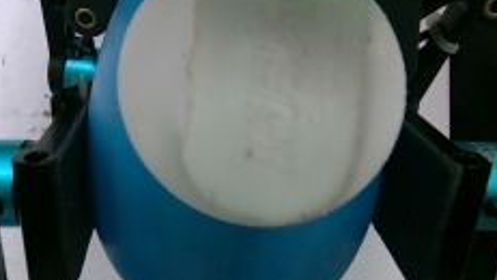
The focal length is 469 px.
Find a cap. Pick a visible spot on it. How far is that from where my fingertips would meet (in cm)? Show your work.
Where the fingertips would meet: pixel (227, 136), depth ≈ 11.4 cm
Cap: pixel (259, 95), depth ≈ 6.7 cm
Ahead = object depth − fingertip depth = 6.7 − 11.4 = -4.7 cm
Right of the fingertips ≈ 0.1 cm
Down from the fingertips ≈ -0.9 cm
Straight-line distance = √(ahead² + right² + down²) = √((-4.7)² + 0.1² + (-0.9)²) = 4.8 cm
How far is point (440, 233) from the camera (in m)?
0.08
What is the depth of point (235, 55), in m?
0.07
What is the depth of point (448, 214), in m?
0.08
